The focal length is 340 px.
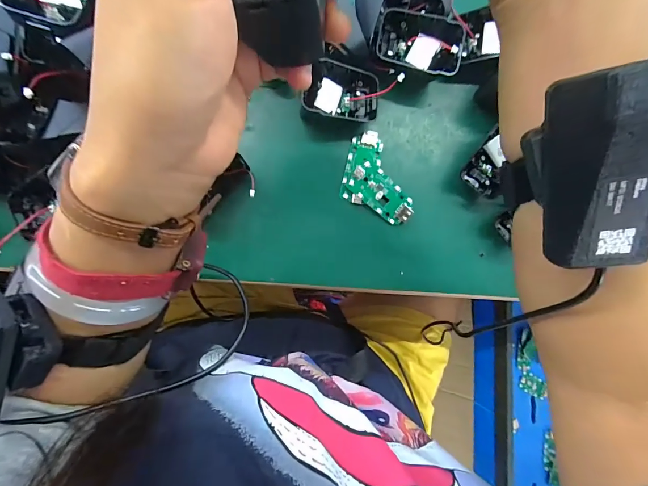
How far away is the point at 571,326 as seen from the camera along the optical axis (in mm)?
180

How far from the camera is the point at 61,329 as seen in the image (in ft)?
0.533

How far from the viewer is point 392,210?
305 millimetres

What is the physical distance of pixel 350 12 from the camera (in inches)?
10.50

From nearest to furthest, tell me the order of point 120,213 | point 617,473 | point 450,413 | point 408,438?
1. point 120,213
2. point 617,473
3. point 408,438
4. point 450,413

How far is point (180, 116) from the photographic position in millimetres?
108

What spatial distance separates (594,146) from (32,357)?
234mm

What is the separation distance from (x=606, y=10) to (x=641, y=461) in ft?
0.619

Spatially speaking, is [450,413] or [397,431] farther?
[450,413]

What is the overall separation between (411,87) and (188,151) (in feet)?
0.858

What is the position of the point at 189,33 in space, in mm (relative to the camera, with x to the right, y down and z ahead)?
(-39, -61, 97)

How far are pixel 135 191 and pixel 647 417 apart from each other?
23.8cm

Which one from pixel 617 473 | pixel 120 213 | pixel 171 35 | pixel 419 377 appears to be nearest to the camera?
pixel 171 35

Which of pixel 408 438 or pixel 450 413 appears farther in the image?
pixel 450 413

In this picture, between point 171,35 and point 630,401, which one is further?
point 630,401

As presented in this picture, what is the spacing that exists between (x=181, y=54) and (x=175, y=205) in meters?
0.060

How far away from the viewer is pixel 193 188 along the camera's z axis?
0.452ft

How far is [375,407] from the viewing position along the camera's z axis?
0.246 metres

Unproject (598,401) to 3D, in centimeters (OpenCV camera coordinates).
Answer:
(13.6, 7.8, 16.6)

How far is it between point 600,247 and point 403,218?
185 millimetres

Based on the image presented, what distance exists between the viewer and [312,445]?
14.7cm

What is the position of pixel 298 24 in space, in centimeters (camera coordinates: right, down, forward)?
(-1.0, -8.2, 12.6)

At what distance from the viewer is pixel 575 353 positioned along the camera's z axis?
177 millimetres
